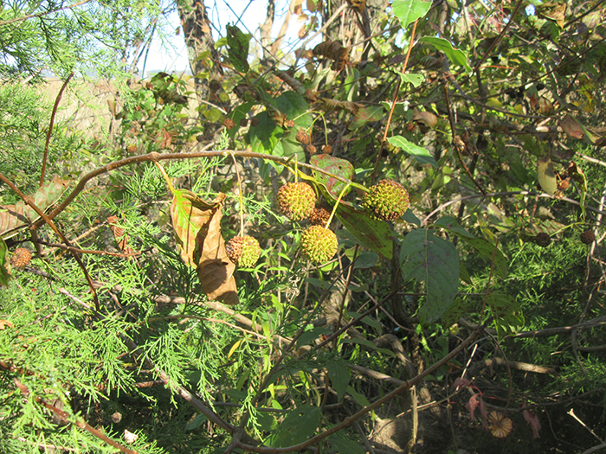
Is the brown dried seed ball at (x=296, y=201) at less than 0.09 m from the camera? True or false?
False
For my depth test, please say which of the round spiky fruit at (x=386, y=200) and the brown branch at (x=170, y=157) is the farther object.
The round spiky fruit
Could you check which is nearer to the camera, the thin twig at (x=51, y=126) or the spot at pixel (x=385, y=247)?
The thin twig at (x=51, y=126)
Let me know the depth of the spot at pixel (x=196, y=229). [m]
0.198 m
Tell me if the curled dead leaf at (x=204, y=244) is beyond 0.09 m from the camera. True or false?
True
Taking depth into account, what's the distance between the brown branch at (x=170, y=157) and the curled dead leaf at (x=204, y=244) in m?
0.040 m
